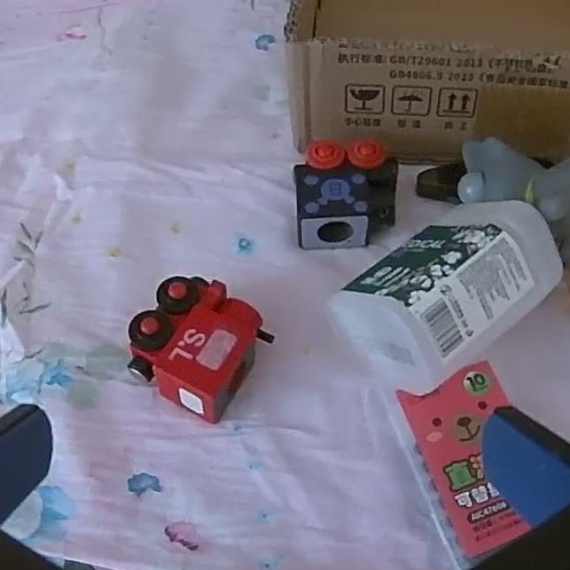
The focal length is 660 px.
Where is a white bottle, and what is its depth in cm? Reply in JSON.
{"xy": [449, 285], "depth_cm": 23.2}
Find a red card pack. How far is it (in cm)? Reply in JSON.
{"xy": [463, 449], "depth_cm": 24.3}
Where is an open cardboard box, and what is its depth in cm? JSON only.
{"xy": [507, 104], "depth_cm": 31.4}
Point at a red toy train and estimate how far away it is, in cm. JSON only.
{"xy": [199, 349], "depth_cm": 25.8}
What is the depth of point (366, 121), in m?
0.336
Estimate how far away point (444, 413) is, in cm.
25.3
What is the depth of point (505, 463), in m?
0.124
